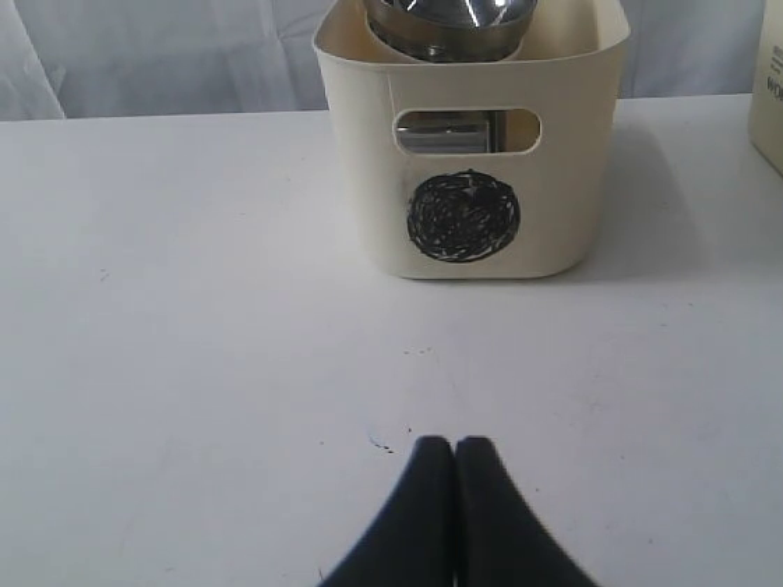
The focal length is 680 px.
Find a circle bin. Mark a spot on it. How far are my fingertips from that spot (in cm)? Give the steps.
Where the fingertips would meet: pixel (454, 486), depth: about 12.0 cm
Circle bin: pixel (510, 212), depth: about 40.5 cm
Forward = object depth - fingertip depth = 40.5 - 12.0 = 28.5 cm
Right of the fingertips: about 3.7 cm
Down from the fingertips: about -8.6 cm
Total distance = sqrt(forward^2 + right^2 + down^2) = sqrt(28.5^2 + 3.7^2 + (-8.6)^2) = 30.0 cm
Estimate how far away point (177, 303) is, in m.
0.436
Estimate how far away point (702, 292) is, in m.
0.424
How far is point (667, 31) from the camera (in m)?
0.704
